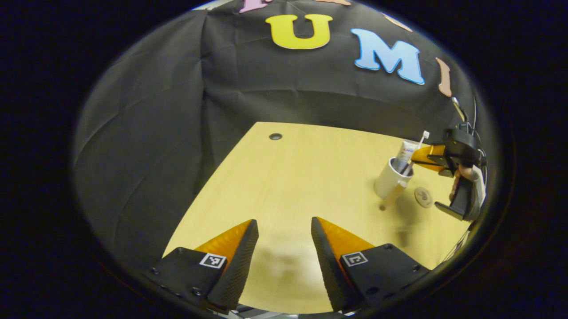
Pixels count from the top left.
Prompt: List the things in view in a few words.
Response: table, white cup, two grippers, dark curtain, colourful letters

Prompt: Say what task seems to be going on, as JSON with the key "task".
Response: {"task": "handling items at a white cup with a gripper"}

Prompt: Using depth, how far is the worktop at x=288, y=177 from the cup at x=392, y=178 in metres?
Response: approximately 0.289m

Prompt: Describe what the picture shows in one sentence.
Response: A fisheye view shows a gripper with black and orange fingers over a light wooden table, while another gripper on the right reaches to a white cup in front of a dark curtain with colourful letters on it.

